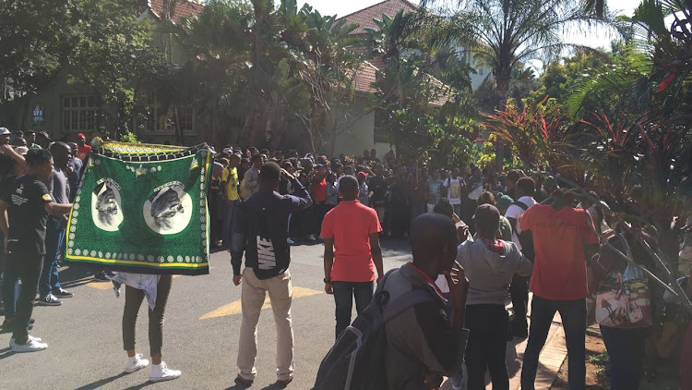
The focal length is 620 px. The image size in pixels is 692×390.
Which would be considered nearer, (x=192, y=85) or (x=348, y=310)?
(x=348, y=310)

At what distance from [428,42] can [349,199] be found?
1674 centimetres

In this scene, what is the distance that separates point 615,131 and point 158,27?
19.4 m

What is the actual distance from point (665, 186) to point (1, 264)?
279 inches

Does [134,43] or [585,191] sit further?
[134,43]

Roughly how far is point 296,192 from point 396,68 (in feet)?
57.6

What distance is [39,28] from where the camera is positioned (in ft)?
61.1

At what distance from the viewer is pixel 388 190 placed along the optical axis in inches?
623

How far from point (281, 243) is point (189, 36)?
1663 centimetres

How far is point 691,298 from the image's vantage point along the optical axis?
10.7 ft

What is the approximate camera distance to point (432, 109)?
2308 cm

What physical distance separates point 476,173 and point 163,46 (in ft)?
46.7

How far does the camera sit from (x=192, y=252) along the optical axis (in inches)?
203

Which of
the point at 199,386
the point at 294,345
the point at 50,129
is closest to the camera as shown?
the point at 199,386

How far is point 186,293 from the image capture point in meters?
8.25

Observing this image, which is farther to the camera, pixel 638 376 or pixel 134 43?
pixel 134 43

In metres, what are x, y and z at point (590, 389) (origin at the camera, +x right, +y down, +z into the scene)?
(2.10, 1.67, 5.35)

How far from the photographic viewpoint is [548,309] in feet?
15.4

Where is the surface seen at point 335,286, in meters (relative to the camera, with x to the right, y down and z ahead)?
(-0.09, 0.81, 5.45)

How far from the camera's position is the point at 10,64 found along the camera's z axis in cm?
1930

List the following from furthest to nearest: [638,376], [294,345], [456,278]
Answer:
[294,345] → [638,376] → [456,278]

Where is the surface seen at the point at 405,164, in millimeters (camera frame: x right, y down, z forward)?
(2006, -1042, 20922)

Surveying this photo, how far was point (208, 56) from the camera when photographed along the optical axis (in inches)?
802
